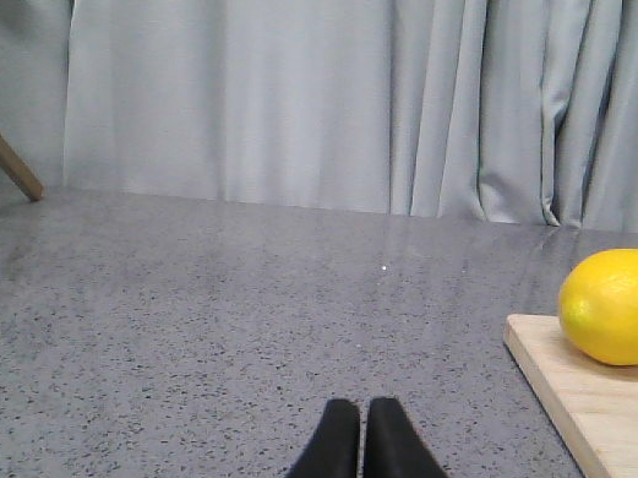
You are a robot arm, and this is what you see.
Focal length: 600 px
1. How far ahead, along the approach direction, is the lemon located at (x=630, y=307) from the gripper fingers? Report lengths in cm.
Roughly 18.7 cm.
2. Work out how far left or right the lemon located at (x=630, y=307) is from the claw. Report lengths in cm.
14.0 cm right.
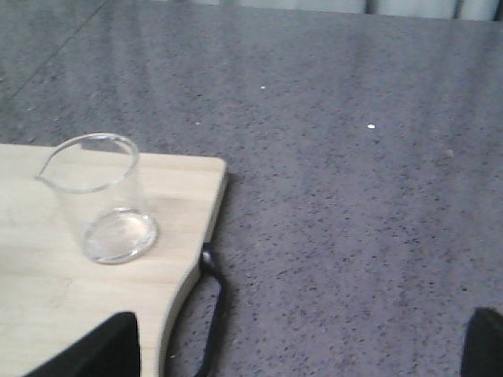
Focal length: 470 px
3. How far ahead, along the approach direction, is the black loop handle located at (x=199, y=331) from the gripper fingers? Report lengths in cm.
Roughly 13.1 cm.
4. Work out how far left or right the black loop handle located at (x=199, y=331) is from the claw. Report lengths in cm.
6.1 cm left.
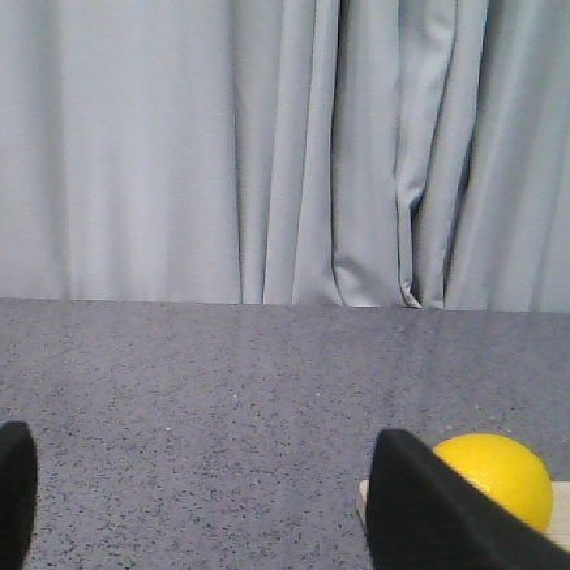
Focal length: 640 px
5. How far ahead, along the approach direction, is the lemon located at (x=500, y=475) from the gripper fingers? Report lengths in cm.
Roughly 18.4 cm.
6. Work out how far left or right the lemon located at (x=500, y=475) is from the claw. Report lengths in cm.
15.6 cm right.
